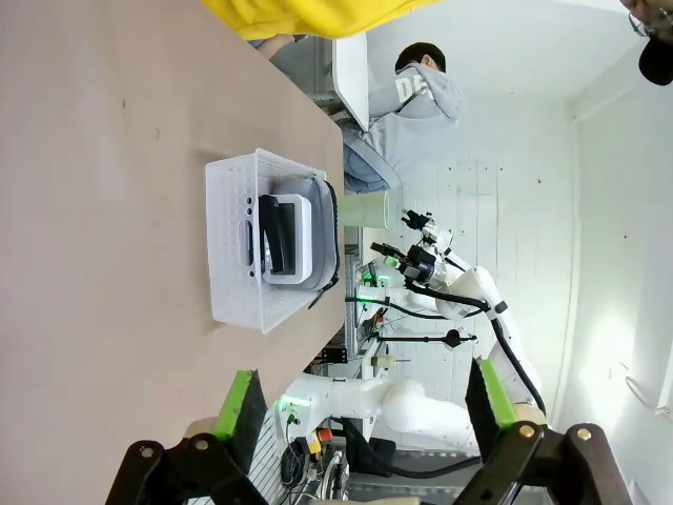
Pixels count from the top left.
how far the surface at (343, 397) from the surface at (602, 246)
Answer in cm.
272.1 centimeters
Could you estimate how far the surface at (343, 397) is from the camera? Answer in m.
0.981 meters
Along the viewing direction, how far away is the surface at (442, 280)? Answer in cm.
104.3 centimeters
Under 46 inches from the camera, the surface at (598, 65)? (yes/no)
no
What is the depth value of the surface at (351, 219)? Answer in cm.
87.7 centimeters
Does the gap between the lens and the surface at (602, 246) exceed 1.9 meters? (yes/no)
yes
